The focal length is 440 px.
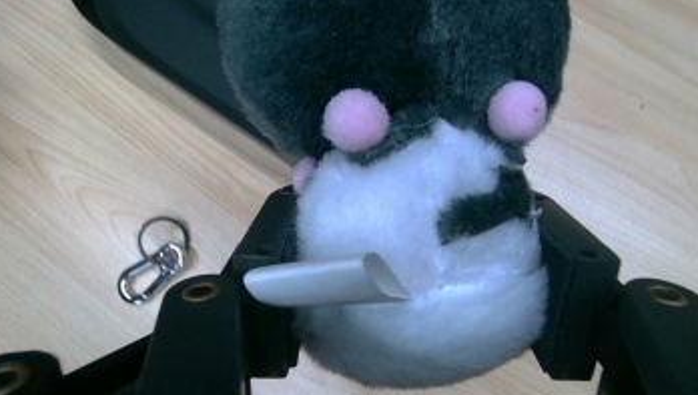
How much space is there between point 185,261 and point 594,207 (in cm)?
25.5

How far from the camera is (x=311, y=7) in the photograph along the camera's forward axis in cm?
6.3

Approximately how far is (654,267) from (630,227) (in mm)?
27

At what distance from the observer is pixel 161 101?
29.7cm

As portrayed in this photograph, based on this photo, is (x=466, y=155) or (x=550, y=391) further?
(x=550, y=391)

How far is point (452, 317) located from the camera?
0.066 m

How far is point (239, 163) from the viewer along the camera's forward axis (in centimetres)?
28.4

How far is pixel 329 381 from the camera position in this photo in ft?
0.836

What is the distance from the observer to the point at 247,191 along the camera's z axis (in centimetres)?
28.0

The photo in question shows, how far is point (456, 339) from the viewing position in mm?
66

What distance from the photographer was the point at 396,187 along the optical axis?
63mm

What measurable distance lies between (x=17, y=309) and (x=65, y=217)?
6.3 cm

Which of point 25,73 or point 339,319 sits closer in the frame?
point 339,319

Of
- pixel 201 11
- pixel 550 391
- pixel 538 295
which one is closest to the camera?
pixel 538 295

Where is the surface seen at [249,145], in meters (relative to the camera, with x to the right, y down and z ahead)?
(-0.064, -0.034, 0.286)

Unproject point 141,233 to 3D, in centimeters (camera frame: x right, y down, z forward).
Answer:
(-13.0, 2.3, 28.0)

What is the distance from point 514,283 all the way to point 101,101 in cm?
31.2

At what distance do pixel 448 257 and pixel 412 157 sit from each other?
16 millimetres

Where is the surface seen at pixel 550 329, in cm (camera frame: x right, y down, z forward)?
(3.6, 2.4, 7.6)

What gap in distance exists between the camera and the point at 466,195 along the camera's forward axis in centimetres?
6.3

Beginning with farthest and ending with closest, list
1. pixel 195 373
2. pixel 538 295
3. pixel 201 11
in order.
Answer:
1. pixel 201 11
2. pixel 538 295
3. pixel 195 373

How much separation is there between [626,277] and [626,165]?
0.228 ft

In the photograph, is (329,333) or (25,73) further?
(25,73)
